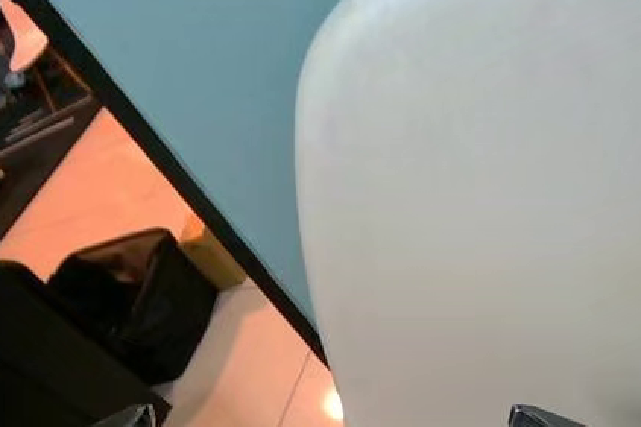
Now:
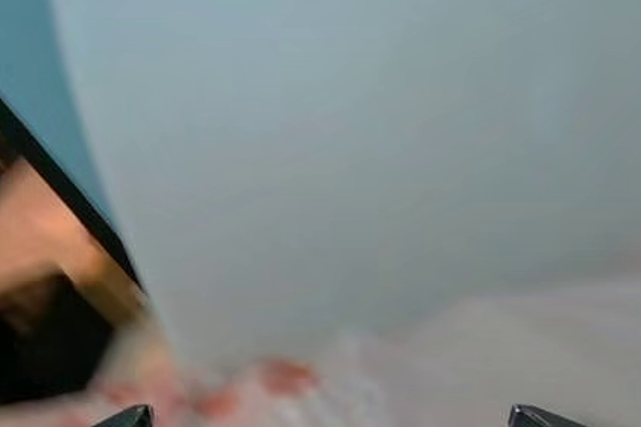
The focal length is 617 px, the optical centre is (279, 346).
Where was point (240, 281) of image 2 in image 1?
[418, 400]
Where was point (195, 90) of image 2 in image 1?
[402, 259]
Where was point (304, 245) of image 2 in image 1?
[483, 387]
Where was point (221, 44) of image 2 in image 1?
[432, 230]
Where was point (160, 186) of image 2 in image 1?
[356, 321]
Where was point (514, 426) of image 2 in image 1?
on the gripper
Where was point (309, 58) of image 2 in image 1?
[514, 257]
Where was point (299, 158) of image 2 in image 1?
[491, 326]
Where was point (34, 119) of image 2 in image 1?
[219, 208]
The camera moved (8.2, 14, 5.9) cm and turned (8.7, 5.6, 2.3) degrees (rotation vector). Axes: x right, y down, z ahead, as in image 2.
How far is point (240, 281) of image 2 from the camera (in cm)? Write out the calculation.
Match in image 1: (418, 400)
Lens distortion: small
Corrected for the turn = (418, 400) rotated by (-8.7, -5.6, -2.3) degrees = (362, 490)
Disparity in y = 490 - 281 = 209 px
Pixels from centre = 490 - 346 = 144 px
Depth = (focal length * move down - pixels from centre * move ahead) / disparity = (617 * 14 - 144 * 5.9) / 209 = (8638 - 849.6) / 209 = 7788.4 / 209 = 37.3 cm
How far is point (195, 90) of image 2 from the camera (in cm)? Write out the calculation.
Match in image 1: (402, 259)
Lens distortion: small
Corrected for the turn = (402, 259) rotated by (-8.7, -5.6, -2.3) degrees = (338, 350)
Disparity in y = 350 - 90 = 260 px
Pixels from centre = 350 - 346 = 4 px
Depth = (focal length * move down - pixels from centre * move ahead) / disparity = (617 * 14 - 4 * 5.9) / 260 = (8638 - 23.6) / 260 = 8614.4 / 260 = 33.1 cm
